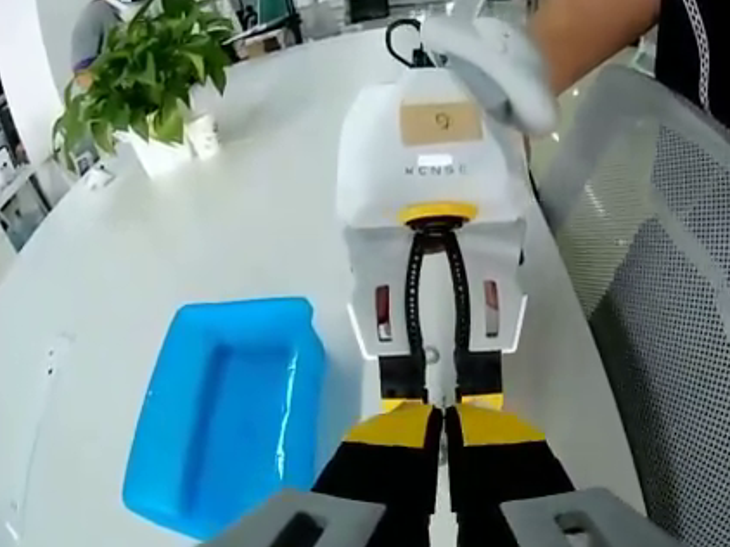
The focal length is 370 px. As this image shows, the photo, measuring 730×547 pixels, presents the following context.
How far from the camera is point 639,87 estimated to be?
0.208 meters

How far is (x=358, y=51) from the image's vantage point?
3.487 feet

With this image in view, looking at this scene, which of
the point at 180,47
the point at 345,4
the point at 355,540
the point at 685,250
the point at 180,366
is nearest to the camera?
the point at 355,540

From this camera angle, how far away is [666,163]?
0.197 metres

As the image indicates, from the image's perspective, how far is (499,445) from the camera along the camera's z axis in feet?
0.280

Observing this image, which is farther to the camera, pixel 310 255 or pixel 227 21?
pixel 227 21

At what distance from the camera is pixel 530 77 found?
0.318ft

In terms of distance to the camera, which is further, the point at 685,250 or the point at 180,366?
the point at 180,366

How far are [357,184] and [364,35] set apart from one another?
156.7cm

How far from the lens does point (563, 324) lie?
0.785ft

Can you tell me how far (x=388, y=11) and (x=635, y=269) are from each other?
18.901ft

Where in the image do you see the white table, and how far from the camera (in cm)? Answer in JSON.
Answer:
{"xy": [281, 168], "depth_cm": 51.2}

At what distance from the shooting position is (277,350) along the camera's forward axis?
28.0 cm

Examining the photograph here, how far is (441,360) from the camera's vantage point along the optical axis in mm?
248

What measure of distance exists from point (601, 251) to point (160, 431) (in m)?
0.386

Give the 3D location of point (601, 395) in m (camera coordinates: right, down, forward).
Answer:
(0.149, 0.085, 0.194)

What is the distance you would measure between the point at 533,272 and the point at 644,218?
10.6 cm

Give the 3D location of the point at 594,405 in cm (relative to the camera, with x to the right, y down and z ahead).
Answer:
(14.2, 9.0, 19.1)
